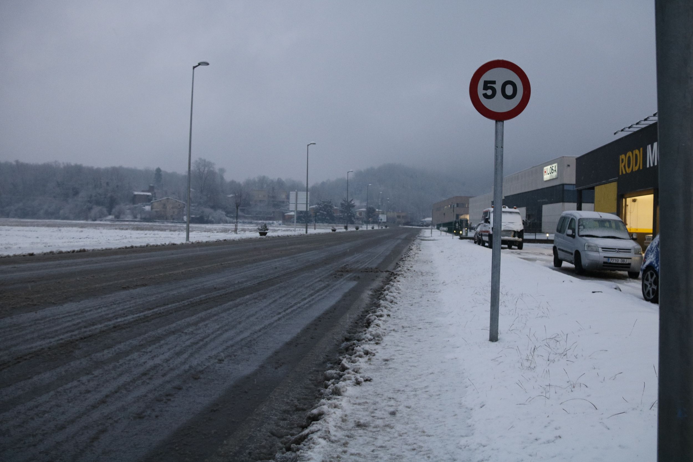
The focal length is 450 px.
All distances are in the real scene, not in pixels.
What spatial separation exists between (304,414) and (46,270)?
11.1 meters

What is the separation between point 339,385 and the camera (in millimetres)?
3852

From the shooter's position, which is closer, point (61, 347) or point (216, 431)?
point (216, 431)

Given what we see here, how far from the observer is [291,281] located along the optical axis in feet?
34.7

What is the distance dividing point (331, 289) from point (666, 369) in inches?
313

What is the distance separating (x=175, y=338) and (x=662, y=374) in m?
4.85

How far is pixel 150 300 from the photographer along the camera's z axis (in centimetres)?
754

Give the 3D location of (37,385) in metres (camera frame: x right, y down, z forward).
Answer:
(-2.60, 1.30, 3.74)

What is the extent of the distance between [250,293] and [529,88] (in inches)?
239

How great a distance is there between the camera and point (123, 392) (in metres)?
3.69

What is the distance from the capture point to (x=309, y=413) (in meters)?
3.35

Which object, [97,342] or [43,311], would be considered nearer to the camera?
[97,342]

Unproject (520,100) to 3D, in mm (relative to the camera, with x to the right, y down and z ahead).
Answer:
(1960, -1477, 5023)

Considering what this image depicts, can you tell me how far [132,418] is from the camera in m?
3.22

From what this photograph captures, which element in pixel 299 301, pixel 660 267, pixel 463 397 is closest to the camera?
pixel 660 267

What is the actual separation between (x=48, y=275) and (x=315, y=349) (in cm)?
855

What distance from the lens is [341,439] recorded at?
293 cm

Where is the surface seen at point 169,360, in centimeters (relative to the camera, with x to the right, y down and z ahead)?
(-179, 132, 450)

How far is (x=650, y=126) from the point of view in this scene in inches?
893

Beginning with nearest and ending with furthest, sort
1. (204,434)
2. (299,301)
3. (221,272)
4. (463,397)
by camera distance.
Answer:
1. (204,434)
2. (463,397)
3. (299,301)
4. (221,272)

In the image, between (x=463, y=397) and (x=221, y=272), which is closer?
(x=463, y=397)

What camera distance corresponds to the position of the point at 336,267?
1423 cm

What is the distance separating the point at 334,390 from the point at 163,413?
52.6 inches
